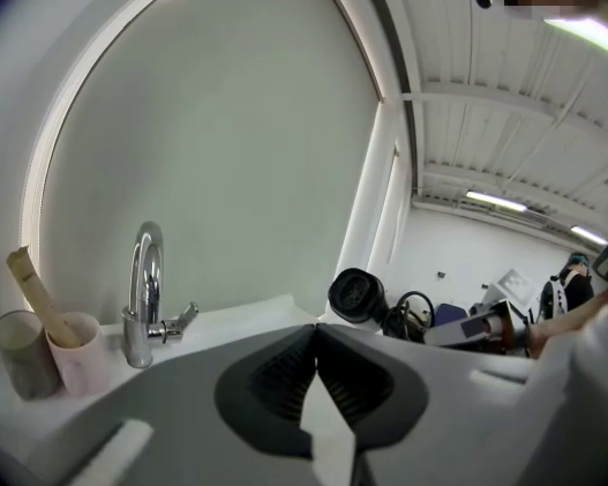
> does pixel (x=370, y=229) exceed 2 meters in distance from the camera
Nope.
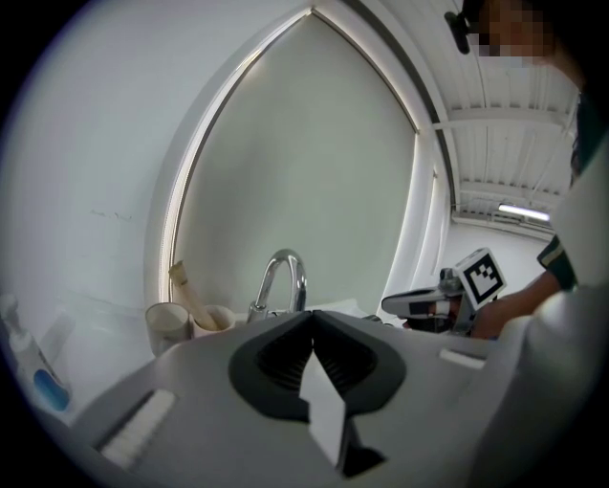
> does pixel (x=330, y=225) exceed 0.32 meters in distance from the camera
Yep.
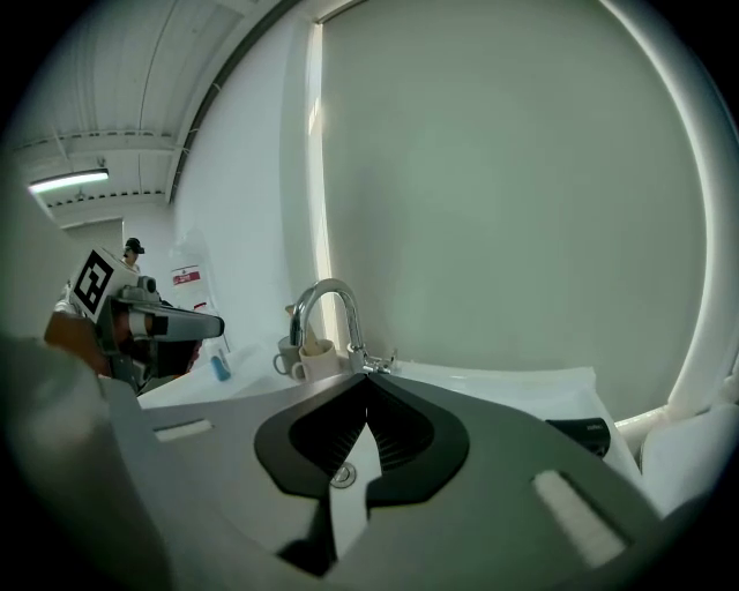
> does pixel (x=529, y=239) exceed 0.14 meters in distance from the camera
Yep.
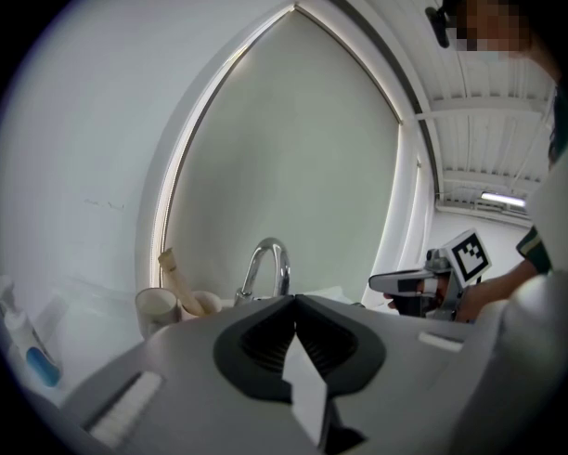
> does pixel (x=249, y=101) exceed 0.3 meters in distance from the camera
Yep.
